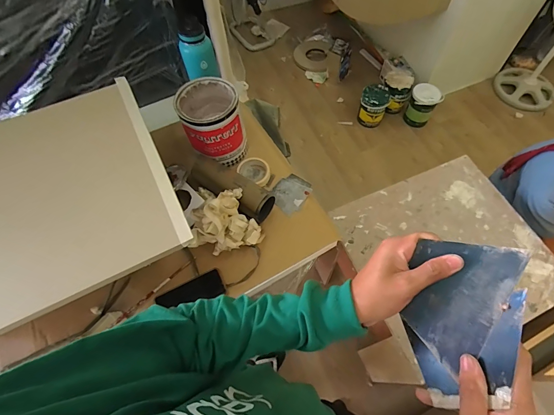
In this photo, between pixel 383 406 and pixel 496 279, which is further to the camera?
pixel 383 406

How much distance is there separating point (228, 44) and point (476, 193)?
101.4 centimetres

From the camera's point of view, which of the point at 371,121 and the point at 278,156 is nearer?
the point at 278,156

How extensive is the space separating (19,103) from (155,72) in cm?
36.6

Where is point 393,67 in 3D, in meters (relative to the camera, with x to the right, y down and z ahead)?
(0.774, -0.922, 2.007)

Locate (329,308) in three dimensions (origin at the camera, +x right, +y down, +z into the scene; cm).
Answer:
(5.8, 10.9, 33.6)

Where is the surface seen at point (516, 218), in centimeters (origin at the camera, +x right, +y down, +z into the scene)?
(81.9, 3.8, 99.8)

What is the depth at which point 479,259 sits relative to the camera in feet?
1.000

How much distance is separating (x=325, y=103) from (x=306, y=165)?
549mm

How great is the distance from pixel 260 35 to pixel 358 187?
1629mm

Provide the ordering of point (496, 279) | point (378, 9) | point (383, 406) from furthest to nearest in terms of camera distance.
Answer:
point (378, 9) > point (383, 406) > point (496, 279)

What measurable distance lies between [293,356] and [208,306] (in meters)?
1.135

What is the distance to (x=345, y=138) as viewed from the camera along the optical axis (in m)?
1.995

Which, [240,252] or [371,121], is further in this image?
[371,121]

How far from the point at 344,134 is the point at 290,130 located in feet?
1.148

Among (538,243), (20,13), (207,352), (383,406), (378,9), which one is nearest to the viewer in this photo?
(207,352)

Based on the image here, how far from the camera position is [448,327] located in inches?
12.16

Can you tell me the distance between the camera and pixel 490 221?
3.305 ft

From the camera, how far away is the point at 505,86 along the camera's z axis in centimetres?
203.8

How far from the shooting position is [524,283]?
89.0 centimetres

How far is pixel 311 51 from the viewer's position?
7.817 ft

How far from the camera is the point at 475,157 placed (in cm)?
190.6

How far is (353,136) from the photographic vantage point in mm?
1996
